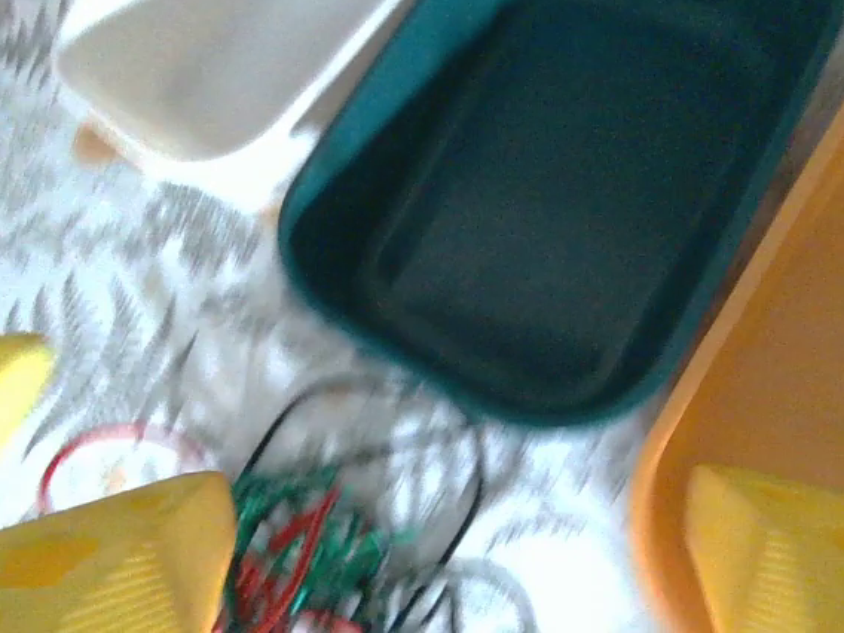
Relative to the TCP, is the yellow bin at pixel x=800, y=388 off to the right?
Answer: Yes.
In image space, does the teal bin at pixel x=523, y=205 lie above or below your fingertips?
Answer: Above.
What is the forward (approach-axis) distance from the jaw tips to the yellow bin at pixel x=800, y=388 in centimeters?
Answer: 12.2 centimetres.
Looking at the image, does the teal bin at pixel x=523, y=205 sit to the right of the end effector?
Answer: Yes.
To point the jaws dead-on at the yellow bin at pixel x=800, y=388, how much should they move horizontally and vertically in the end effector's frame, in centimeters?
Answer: 14.1 centimetres right; 6.9 centimetres down.
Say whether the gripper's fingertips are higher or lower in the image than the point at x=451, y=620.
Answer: Higher.
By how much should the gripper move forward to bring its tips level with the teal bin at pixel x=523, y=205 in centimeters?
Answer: 20.2 centimetres.
